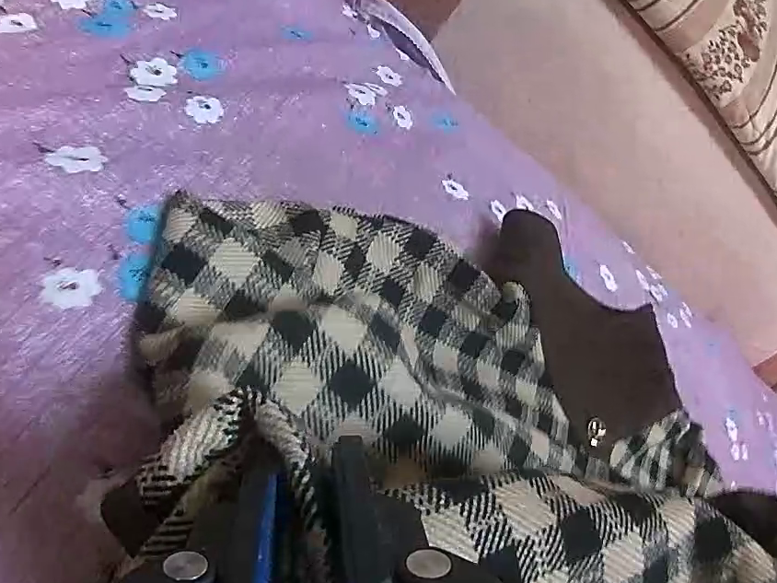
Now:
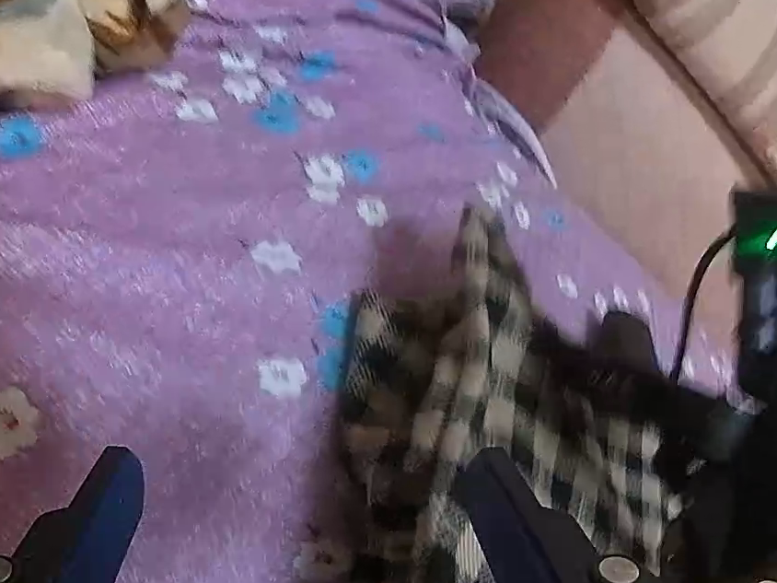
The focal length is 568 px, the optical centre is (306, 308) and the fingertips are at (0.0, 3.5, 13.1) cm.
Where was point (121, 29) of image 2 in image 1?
out of view
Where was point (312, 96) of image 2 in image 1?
[152, 0]
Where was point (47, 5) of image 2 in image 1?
out of view
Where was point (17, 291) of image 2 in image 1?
out of view
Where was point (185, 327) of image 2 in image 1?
out of view
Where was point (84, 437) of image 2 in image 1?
out of view
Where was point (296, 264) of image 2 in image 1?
[100, 166]
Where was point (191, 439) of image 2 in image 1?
out of view
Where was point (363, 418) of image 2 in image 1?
[160, 328]
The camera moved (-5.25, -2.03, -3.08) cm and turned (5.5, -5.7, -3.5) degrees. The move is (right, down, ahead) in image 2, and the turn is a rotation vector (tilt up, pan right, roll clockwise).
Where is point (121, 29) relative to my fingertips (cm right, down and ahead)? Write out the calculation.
In image 1: out of view, so can't triangulate
Depth ≈ 24.8 cm
Right of the camera ≈ -9.2 cm
Down from the camera ≈ -13.9 cm
From the fingertips = (right, down, depth) − fingertips = (-9.2, -13.9, 24.8) − (0.0, 3.5, 13.1) = (-9.2, -17.4, 11.7) cm
Would closing now pinch that exact spot? no
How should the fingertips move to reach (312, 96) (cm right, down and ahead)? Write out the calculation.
In image 1: (152, 0)
Lens distortion: too large to triangulate
Depth ≈ 33.5 cm
Right of the camera ≈ 0.3 cm
Down from the camera ≈ -13.1 cm
From the fingertips = (right, down, depth) − fingertips = (0.3, -13.1, 33.5) − (0.0, 3.5, 13.1) = (0.3, -16.6, 20.4) cm
Would closing now pinch that exact spot? no
